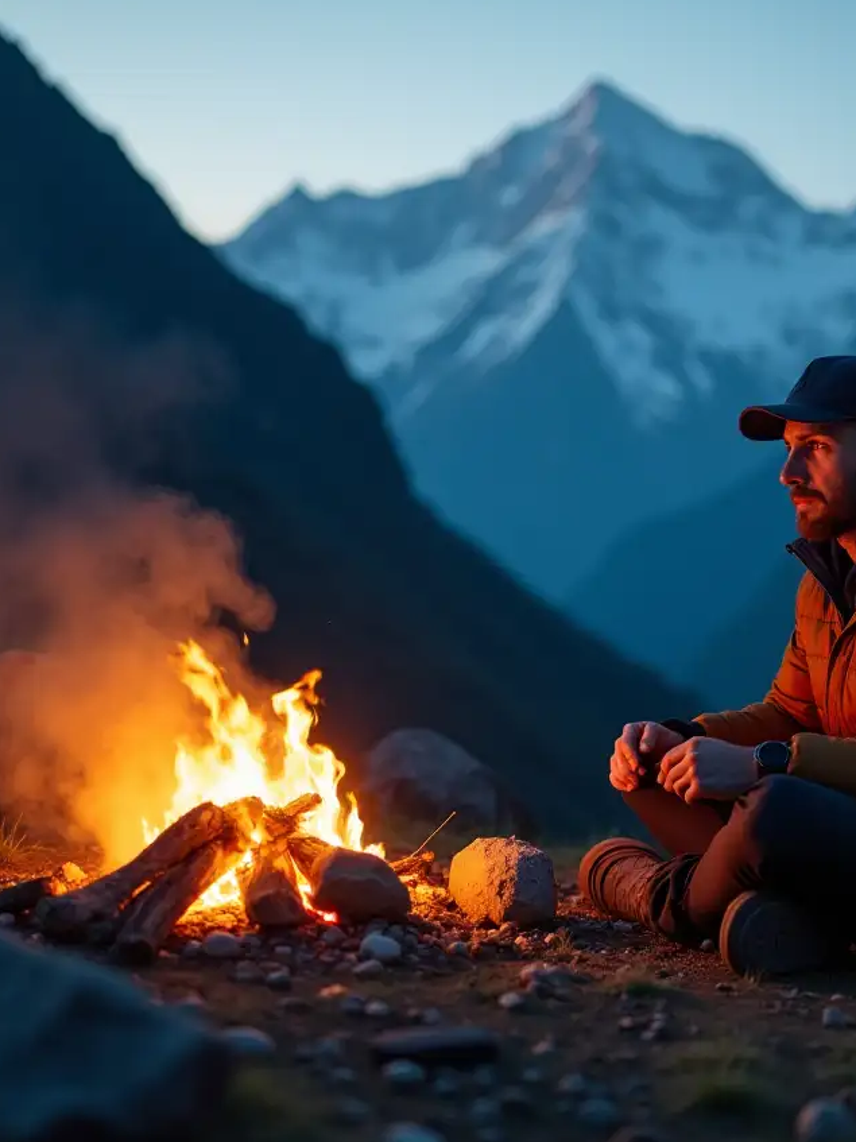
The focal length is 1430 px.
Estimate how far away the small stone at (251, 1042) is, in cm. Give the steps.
Endpoints: (220, 1039), (273, 1040)
Actual span ≈ 14.2 cm
Apparent span = √((273 - 220)² + (1040 - 1039)²) = 53 px
Depth = focal length × actual span / apparent span = 1430 × 14.2 / 53 = 383.1 cm
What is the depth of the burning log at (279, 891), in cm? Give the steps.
Endpoints: (263, 845), (288, 929)
Actual span ≈ 34.4 cm
Apparent span = √((288 - 263)² + (929 - 845)²) = 88 px
Depth = focal length × actual span / apparent span = 1430 × 34.4 / 88 = 559.0 cm
